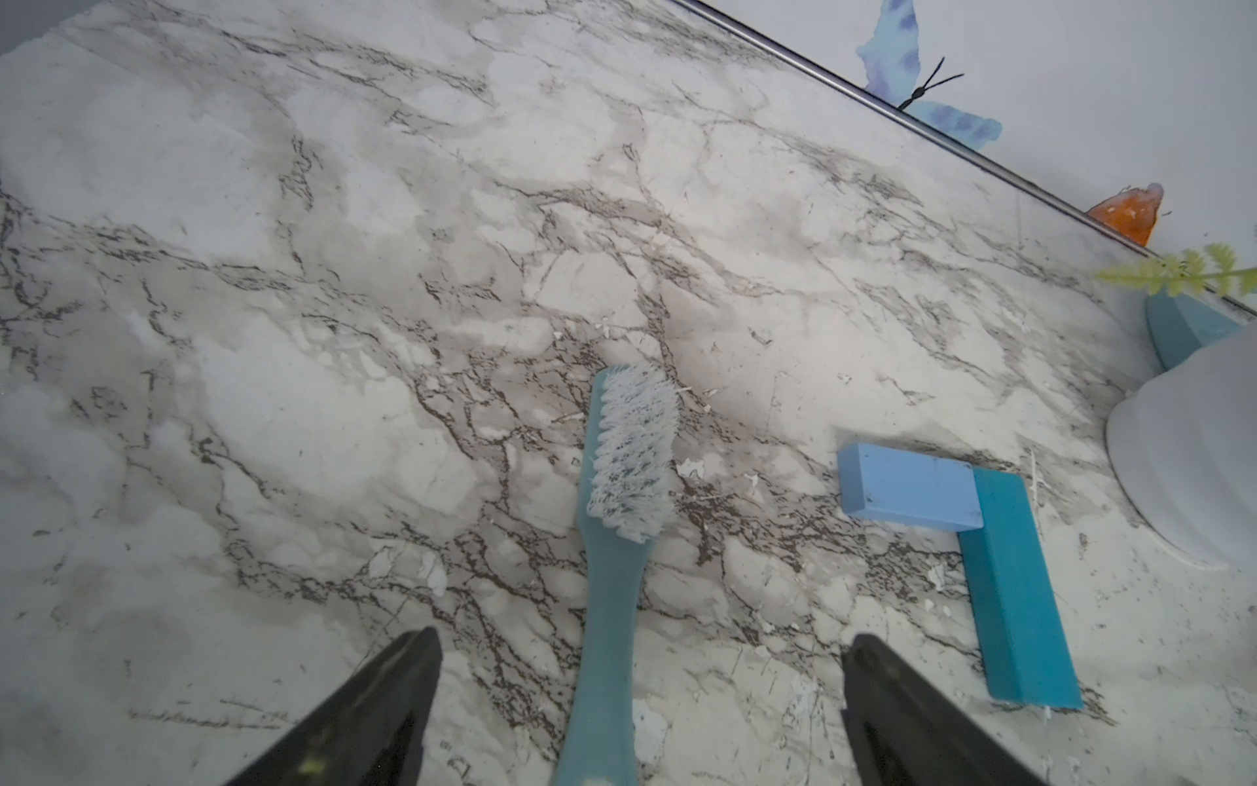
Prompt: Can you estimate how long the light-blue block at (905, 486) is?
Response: 6.3 cm

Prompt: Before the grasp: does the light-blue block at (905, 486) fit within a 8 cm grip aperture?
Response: yep

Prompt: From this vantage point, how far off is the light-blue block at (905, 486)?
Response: 19.7 cm

